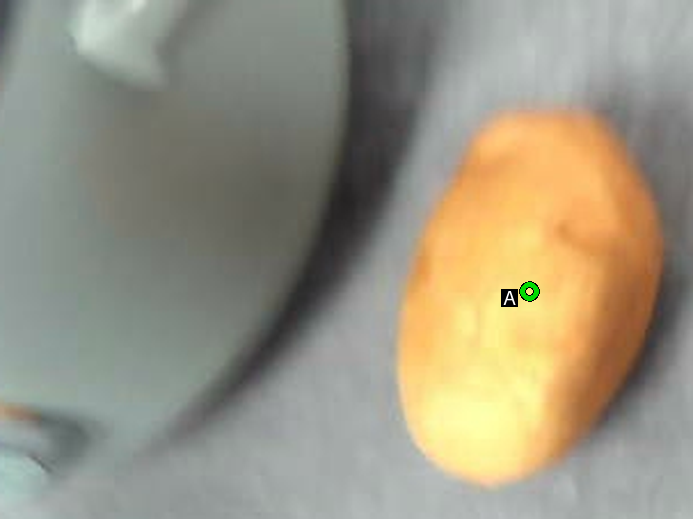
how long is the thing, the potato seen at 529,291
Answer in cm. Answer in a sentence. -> It's 9.4 cm long.
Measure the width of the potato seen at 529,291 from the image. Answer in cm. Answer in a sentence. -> It measures about 6.1 cm.
